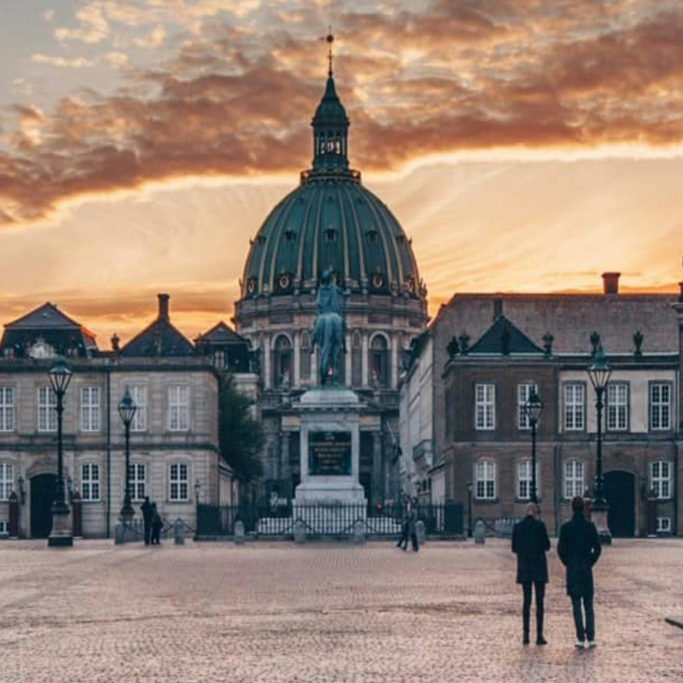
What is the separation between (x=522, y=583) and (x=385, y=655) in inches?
97.9

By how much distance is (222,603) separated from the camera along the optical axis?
3073 centimetres

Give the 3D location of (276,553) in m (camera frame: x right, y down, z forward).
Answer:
(-1.84, 5.99, 53.85)

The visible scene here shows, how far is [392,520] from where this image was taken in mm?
77308

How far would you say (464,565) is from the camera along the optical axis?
4453 cm

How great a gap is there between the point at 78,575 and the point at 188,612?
1175 centimetres

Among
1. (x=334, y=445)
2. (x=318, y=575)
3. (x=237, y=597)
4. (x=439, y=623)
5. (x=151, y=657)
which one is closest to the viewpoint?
(x=151, y=657)

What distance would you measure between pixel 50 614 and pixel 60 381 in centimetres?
3326

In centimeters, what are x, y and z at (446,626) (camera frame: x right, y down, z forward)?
(141, 382, 2558)

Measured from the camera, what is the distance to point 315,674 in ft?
65.0

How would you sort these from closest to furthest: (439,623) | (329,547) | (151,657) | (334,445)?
1. (151,657)
2. (439,623)
3. (329,547)
4. (334,445)

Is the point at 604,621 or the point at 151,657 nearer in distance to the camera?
the point at 151,657

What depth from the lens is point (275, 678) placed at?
19505 mm

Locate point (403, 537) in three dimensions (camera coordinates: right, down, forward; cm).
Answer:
(186, 587, 5700)

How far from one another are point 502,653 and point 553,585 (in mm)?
13021

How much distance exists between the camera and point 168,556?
5143 centimetres

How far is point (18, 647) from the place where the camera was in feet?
75.6

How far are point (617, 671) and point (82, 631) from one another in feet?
27.0

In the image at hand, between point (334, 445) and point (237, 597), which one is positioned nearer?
point (237, 597)

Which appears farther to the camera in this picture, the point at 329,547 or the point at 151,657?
the point at 329,547

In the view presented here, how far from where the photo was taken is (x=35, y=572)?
4124 cm

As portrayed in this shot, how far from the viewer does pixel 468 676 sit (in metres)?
19.5

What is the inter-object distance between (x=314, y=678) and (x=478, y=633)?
538 cm
